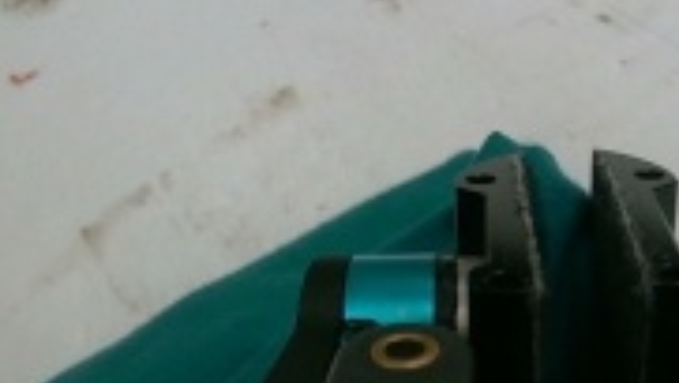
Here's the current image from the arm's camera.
Report the depth value at point (583,54).
a) 0.439 meters
b) 0.225 meters
b) 0.225 meters
Estimate the real-world distance between point (313,185) and point (583,54).
a) 0.120 meters
b) 0.084 meters
b) 0.084 meters
For point (69,9) and point (290,103), how much farther from the camera is the first?
a) 0.204 meters
b) 0.050 meters
c) 0.128 meters
d) 0.080 meters
d) 0.080 meters
Does point (279,5) or point (313,185) sit farther from the camera?
a) point (313,185)
b) point (279,5)
b) point (279,5)
